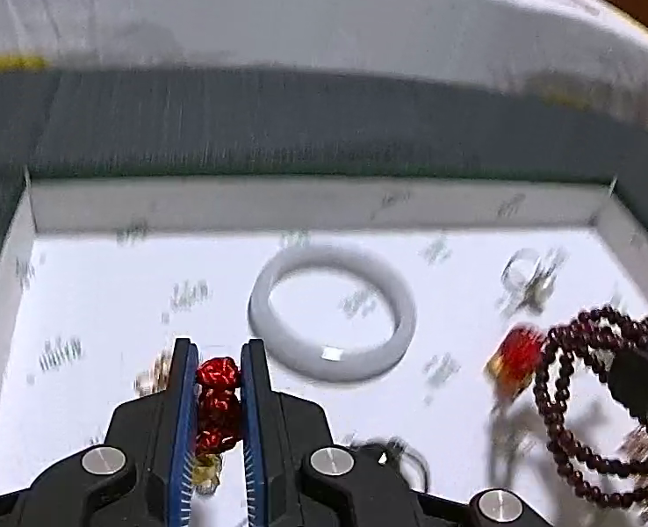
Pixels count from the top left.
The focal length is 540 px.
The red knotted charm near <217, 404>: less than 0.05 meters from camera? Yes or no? No.
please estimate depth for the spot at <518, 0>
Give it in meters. Approximately 0.484 meters.
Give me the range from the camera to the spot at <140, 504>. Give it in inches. It's roughly 2.8 inches from the lens.
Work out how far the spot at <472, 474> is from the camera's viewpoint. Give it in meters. Approximately 0.183 meters.
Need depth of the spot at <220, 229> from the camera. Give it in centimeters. It's about 25.1 centimeters away.
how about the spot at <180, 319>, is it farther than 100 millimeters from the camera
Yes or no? Yes.
